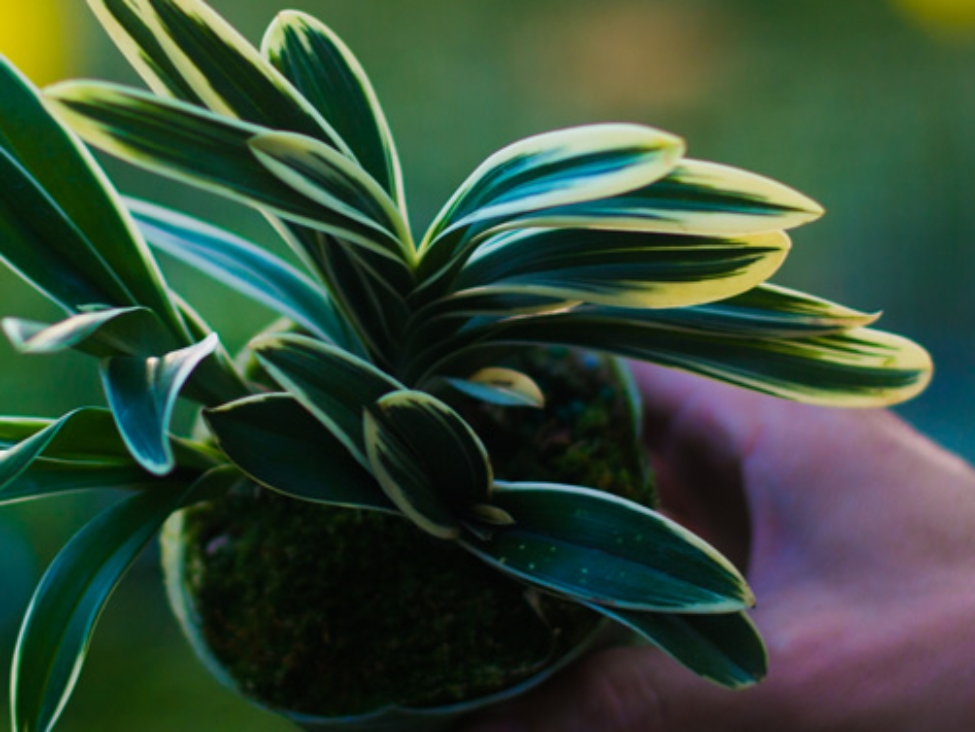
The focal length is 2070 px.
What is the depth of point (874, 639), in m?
0.38
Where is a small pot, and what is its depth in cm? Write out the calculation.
Position in the image: (406, 727)
Edge pixels: (286, 719), (647, 494)
Size in the image = sqrt((647 - 286)**2 + (719 - 494)**2) = 425 px
Physical size ~ 8.1 cm
Distance = focal length * physical size / size in the image = 2070 * 8.1 / 425 = 39.5 cm
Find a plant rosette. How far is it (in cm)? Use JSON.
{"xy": [366, 375], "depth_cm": 33.4}
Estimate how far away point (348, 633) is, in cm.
37.2
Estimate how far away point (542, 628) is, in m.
0.37
